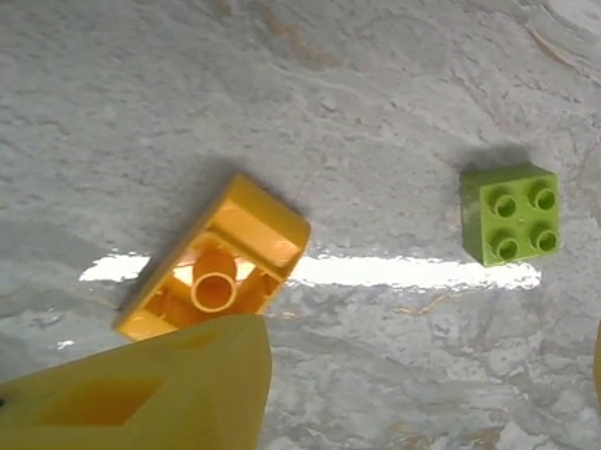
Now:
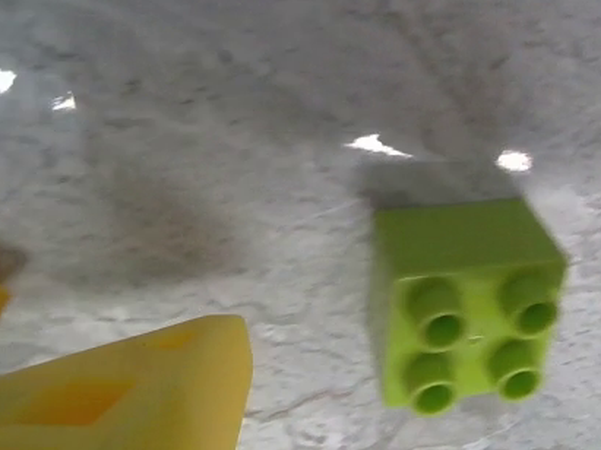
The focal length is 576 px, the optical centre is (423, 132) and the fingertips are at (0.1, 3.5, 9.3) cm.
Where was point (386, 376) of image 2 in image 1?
[483, 247]
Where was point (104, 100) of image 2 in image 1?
[346, 128]
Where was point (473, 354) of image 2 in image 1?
[521, 231]
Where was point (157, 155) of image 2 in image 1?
[366, 153]
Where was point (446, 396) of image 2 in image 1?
[514, 248]
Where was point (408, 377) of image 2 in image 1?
[494, 243]
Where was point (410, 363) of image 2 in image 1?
[493, 236]
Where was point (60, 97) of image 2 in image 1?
[330, 128]
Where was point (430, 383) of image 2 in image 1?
[505, 239]
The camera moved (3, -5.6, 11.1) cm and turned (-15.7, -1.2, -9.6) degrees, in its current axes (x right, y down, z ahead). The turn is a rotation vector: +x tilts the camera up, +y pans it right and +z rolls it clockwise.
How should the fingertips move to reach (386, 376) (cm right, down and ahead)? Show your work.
Same point in image 1: (483, 247)
Lens distortion: small
Without the rotation = (483, 247) rotated by (15.7, 1.2, 9.6) degrees = (487, 98)
Parallax in y = 98 - 376 = -278 px
Pixels from centre = 98 - 132 = -34 px
Depth = (focal length * move down - pixels from centre * move ahead) / parallax = (576 * (-5.6) - (-34) * 11.1) / (-278) = (-3225.6 - (-377.4)) / (-278) = -2848.2 / (-278) = 10.2 cm
Right of the camera = (x - centre x) * depth / focal length = (386 - 423) * 10.2 / 576 = -0.7 cm
Down from the camera = (y - centre y) * depth / focal length = (376 - 132) * 10.2 / 576 = 4.3 cm
Offset = (right, down, depth) - fingertips = (-0.7, 4.3, 10.2) - (0.1, 3.5, 9.3) = (-0.8, 0.8, 0.9) cm
Between the fingers? maybe
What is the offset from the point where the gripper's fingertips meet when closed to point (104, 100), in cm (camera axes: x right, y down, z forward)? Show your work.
Same point in image 1: (346, 128)
Lens distortion: small
Without the rotation = (346, 128) rotated by (15.7, 1.2, 9.6) degrees = (371, -46)
Parallax in x = 371 - 104 = 267 px
Pixels from centre = 371 - 423 = -52 px
Depth = (focal length * move right - pixels from centre * move ahead) / parallax = (576 * 3 - (-52) * 11.1) / 267 = (1728 - (-577.2)) / 267 = 2305.2 / 267 = 8.6 cm
Right of the camera = (x - centre x) * depth / focal length = (104 - 423) * 8.6 / 576 = -4.8 cm
Down from the camera = (y - centre y) * depth / focal length = (100 - 132) * 8.6 / 576 = -0.5 cm
Offset = (right, down, depth) - fingertips = (-4.8, -0.5, 8.6) - (0.1, 3.5, 9.3) = (-4.9, -4.0, -0.7) cm
Between the fingers? no
